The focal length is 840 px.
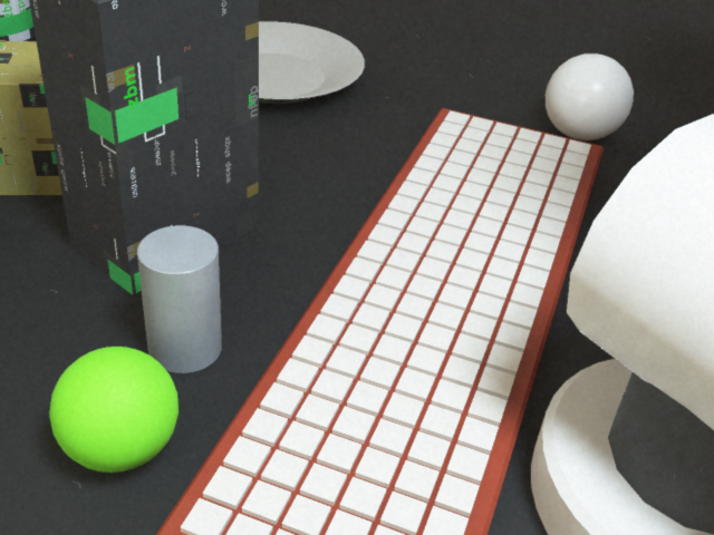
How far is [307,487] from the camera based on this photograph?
1.228 feet

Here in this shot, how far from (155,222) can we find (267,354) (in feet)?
0.326

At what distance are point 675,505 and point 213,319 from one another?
0.234 metres

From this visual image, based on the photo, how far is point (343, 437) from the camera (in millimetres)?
402

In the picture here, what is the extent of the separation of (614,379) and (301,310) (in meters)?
0.179

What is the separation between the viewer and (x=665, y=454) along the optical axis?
0.340m

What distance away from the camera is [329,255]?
53.5cm

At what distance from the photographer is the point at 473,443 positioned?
0.401 meters

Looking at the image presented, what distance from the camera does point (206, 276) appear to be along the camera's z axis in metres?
0.414

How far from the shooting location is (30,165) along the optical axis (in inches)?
21.56

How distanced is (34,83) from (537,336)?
336mm

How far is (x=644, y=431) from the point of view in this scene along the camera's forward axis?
350 millimetres

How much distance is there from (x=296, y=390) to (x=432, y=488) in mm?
85

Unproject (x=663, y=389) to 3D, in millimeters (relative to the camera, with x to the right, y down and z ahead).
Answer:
(119, 48, 329)

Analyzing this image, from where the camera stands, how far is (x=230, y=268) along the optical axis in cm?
51.8

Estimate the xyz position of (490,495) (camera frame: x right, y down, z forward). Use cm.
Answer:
(6.0, 10.3, 38.2)

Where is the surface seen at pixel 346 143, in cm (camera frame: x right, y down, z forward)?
(-0.8, -9.5, 64.7)
